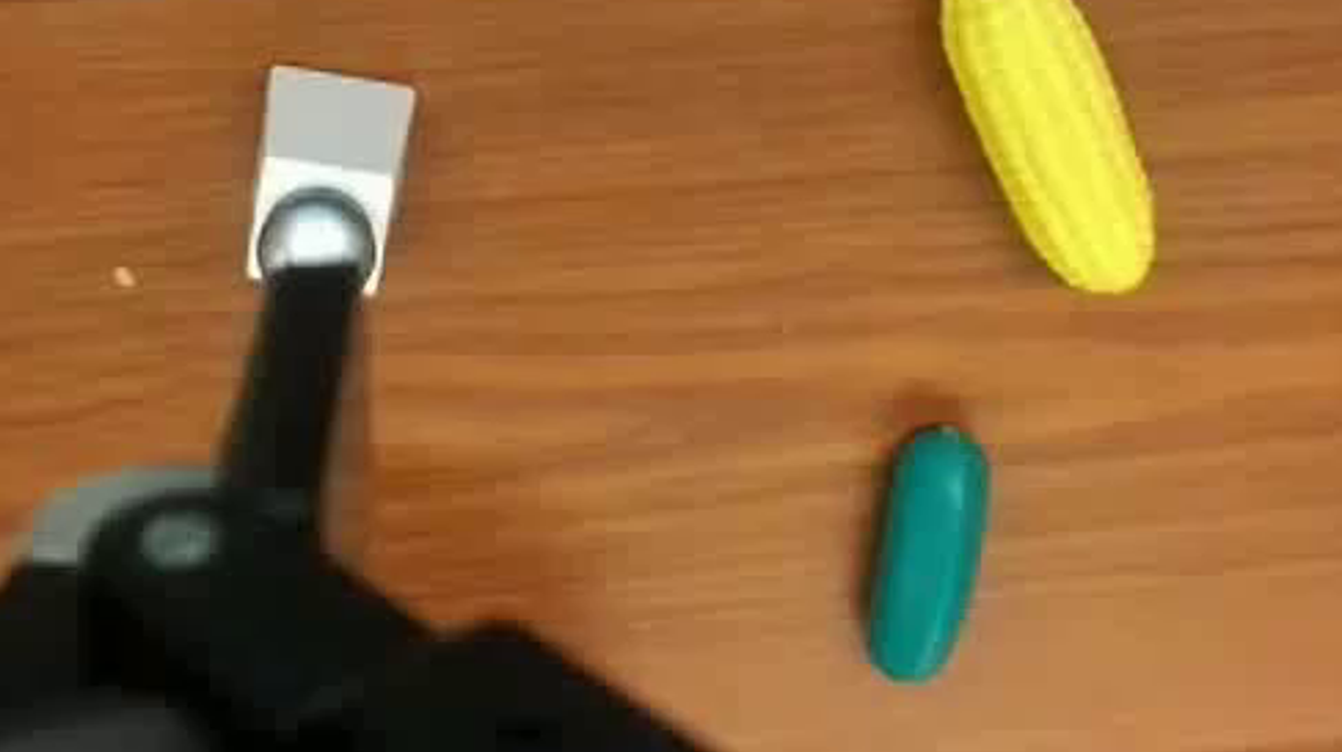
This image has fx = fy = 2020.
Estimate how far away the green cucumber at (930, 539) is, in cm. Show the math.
Physical size: about 7.1 cm
Opposite edges: (906, 682), (950, 424)
Size in the image = sqrt((950 - 906)^2 + (682 - 424)^2) = 262 px
Depth = focal length * physical size / size in the image = 2020 * 7.1 / 262 = 54.7 cm
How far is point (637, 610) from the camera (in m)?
0.55
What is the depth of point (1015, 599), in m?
0.55
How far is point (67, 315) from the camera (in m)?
0.51
